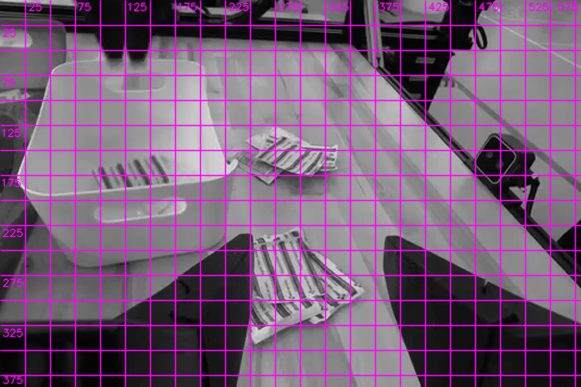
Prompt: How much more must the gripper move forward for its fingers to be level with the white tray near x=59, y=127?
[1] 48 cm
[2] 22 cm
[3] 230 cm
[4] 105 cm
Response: 2

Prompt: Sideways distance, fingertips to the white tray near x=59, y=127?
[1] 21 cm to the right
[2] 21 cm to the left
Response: 2

